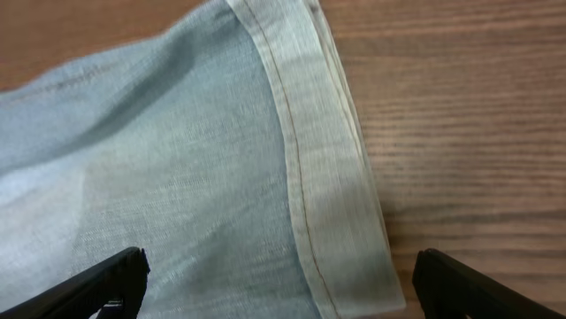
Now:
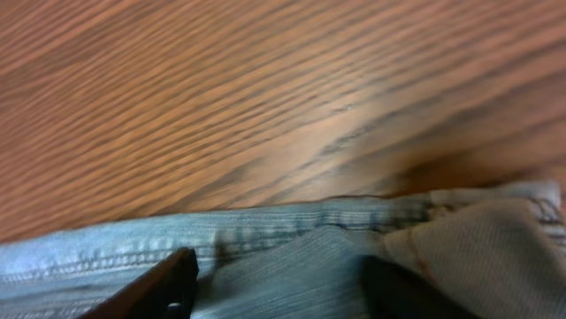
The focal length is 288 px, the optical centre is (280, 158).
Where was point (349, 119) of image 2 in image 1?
out of view
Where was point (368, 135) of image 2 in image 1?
out of view
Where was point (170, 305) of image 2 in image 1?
on the gripper
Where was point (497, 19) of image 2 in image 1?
out of view
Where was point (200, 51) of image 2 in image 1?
out of view
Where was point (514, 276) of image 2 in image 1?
out of view
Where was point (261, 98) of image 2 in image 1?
out of view
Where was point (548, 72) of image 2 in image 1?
out of view
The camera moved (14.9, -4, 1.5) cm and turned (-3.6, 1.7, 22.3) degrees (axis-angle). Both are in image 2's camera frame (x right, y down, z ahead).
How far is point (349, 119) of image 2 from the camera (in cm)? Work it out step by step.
Same point in image 1: out of view, so can't triangulate
Estimated depth ~ 10.2 cm
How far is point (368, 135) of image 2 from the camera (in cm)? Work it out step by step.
Same point in image 1: out of view, so can't triangulate
Estimated depth ~ 10.0 cm
